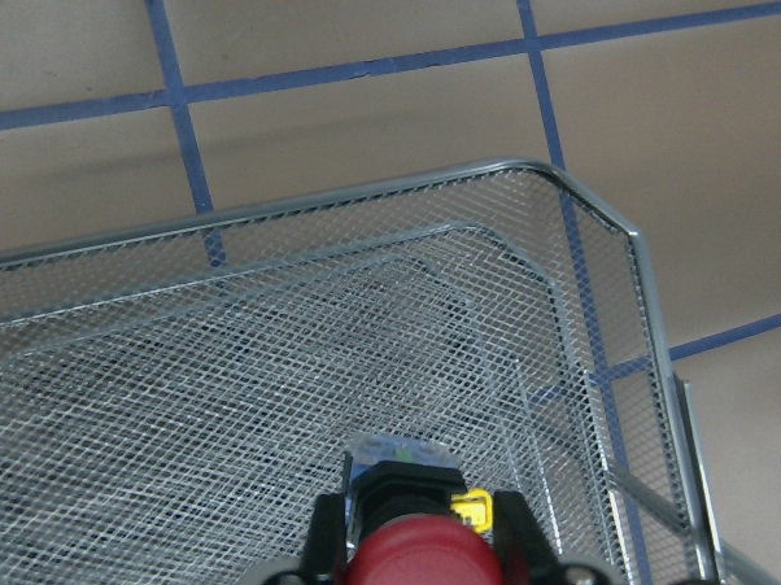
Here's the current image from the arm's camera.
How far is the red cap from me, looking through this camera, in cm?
12.7 cm

